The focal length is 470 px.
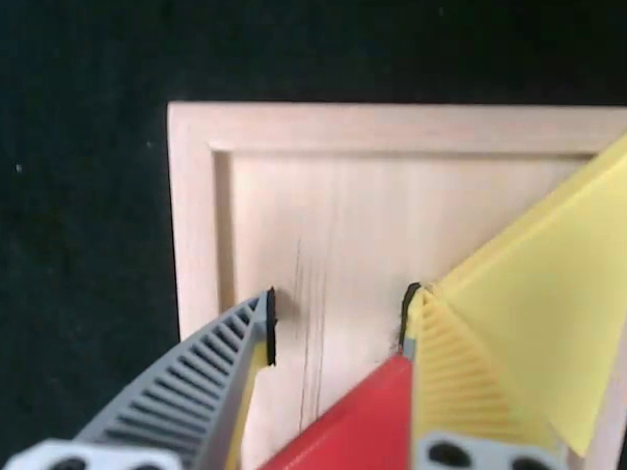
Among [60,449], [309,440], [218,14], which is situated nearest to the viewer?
[60,449]

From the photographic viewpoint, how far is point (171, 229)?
0.385 ft

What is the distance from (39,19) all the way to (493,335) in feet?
0.429

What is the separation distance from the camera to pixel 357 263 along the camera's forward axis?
0.407 ft

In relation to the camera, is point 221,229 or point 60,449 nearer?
point 60,449

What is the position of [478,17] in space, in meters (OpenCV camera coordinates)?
(0.037, -0.050, 0.109)

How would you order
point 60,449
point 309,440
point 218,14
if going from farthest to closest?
point 309,440 > point 218,14 > point 60,449

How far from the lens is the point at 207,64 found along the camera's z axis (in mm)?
108

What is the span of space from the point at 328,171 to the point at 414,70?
30 millimetres

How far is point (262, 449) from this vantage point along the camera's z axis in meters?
0.136

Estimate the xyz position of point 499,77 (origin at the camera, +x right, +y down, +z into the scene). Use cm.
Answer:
(4.3, -3.7, 11.2)

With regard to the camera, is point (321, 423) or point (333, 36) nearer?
point (333, 36)

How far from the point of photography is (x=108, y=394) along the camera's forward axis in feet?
0.418

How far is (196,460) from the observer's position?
0.247 ft

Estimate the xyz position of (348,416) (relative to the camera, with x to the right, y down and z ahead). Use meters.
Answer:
(0.009, 0.049, 0.128)

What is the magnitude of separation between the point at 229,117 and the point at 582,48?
0.275ft

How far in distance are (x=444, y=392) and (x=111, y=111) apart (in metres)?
0.095

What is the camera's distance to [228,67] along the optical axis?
10.8cm

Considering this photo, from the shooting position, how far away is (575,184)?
0.119 m

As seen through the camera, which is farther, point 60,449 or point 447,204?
point 447,204

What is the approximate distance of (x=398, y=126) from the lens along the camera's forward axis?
11.0cm

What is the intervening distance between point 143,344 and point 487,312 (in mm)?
89

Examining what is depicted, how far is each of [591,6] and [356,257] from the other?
0.262ft
